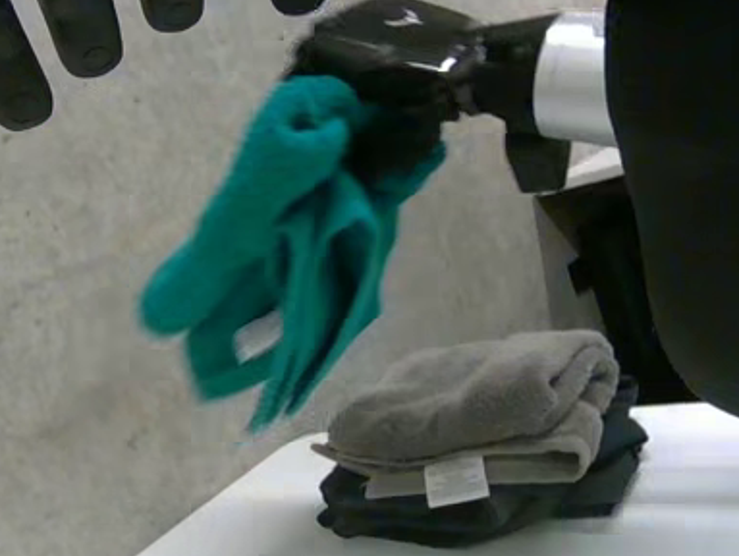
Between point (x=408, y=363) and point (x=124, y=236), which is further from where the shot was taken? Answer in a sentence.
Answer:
Point (x=124, y=236) is further.
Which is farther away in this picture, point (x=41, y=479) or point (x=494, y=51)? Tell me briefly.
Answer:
point (x=41, y=479)
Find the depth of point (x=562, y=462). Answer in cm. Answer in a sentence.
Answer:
Point (x=562, y=462) sits about 54.2 centimeters away.
